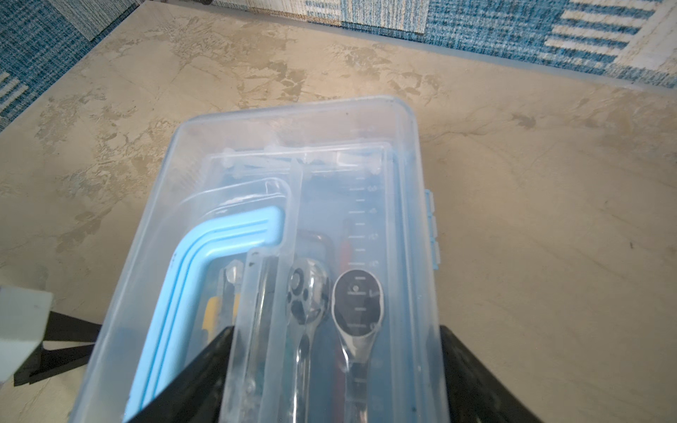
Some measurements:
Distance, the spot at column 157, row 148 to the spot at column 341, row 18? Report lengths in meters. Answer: 0.33 m.
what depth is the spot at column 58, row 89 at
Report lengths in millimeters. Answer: 433 mm.
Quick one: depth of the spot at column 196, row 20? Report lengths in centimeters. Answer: 44 cm.
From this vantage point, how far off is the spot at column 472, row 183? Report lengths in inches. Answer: 9 in.
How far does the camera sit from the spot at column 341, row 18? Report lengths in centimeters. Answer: 38 cm.
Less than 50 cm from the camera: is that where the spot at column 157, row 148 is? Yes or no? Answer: Yes.
